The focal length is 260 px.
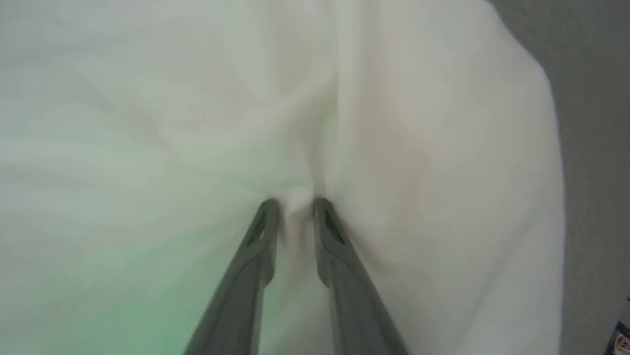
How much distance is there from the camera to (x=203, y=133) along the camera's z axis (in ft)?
0.397

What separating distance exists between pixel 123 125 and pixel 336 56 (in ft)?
0.359

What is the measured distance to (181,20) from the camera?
0.127 m

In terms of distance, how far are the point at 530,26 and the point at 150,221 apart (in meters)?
0.220

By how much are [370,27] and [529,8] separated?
92 mm

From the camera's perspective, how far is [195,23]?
0.127 meters

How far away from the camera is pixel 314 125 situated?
12.7 centimetres

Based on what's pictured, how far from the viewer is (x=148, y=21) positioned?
0.411 ft

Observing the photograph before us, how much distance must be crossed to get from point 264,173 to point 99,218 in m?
0.084

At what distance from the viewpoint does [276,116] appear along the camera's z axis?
122 mm

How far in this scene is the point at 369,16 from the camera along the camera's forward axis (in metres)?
0.126

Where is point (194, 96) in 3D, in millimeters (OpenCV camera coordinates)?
(-59, -39, 123)

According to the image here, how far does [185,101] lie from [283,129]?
0.165ft

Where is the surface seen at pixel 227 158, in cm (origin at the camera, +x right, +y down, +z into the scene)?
(-4.2, -0.9, 12.3)

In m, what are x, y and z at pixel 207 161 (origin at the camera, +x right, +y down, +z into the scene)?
(-0.052, -0.008, 0.123)

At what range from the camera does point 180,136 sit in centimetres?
12.1

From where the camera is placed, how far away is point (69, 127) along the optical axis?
122mm

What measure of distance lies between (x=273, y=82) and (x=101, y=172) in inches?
3.75
